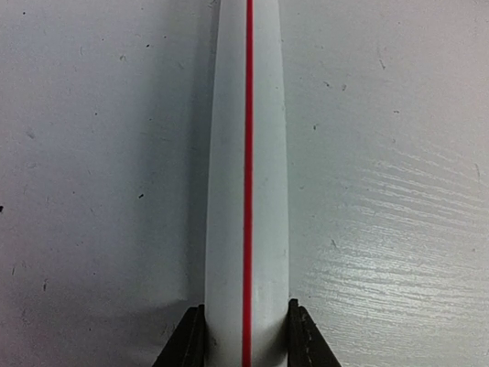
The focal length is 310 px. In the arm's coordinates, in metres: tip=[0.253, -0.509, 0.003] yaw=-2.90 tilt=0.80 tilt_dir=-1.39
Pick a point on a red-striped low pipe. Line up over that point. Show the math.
Red-striped low pipe: at (245, 291)
Spot straight below the gripper: (249, 316)
Offset right in the image ~ -0.002 m
Offset up in the image ~ 0.010 m
Image right, in the arm's axes = (cos(yaw), sin(yaw)) = (cos(-2.90), sin(-2.90)) = (-0.971, -0.239)
Image up, in the arm's axes = (-sin(yaw), cos(yaw)) = (0.239, -0.971)
Move = offset right * image right + offset up * image up = -0.002 * (-0.971, -0.239) + 0.010 * (0.239, -0.971) = (0.004, -0.009) m
Goal = tip + move = (0.253, -0.509) + (0.004, -0.009) = (0.257, -0.518) m
Length of the move = sqrt(0.004**2 + (-0.009)**2) = 0.010 m
Lined up before the move (within 0.02 m)? 0.010 < 0.02, so yes
